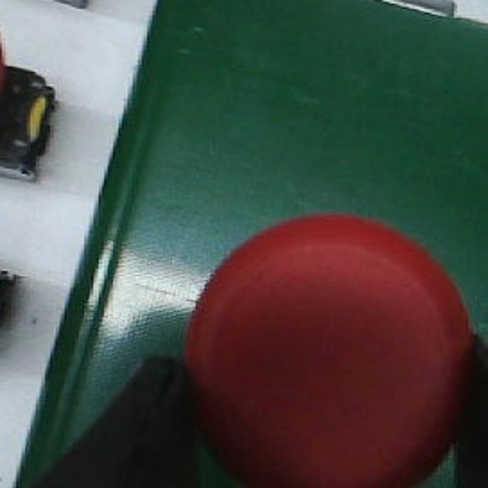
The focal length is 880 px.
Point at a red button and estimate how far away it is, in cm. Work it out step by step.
Position in the image: (329, 334)
Opposite edges: (198, 393), (470, 337)
Apparent size = √((470 − 198)² + (393 − 337)²) = 278 px
Physical size ≈ 3.9 cm
Depth = focal length × physical size ÷ apparent size = 880 × 3.9 ÷ 278 = 12.3 cm
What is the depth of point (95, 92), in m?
0.295
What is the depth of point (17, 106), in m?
0.253
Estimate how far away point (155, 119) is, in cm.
22.7
